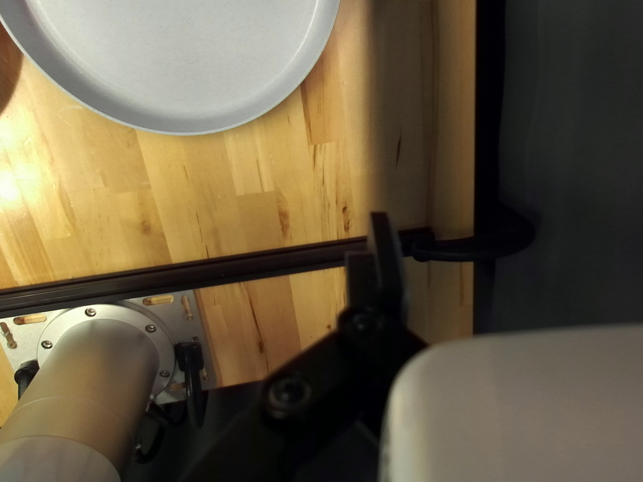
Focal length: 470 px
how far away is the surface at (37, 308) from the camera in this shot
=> The camera is 442 millimeters from the surface at (37, 308).
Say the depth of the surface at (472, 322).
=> I'd say 523 millimeters.
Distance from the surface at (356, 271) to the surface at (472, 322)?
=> Somewhere around 435 millimeters.
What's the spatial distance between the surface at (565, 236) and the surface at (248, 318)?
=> Straight line: 324 millimeters.
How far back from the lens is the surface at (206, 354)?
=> It's about 496 millimeters away.
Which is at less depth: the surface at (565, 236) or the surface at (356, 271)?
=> Closer: the surface at (356, 271)
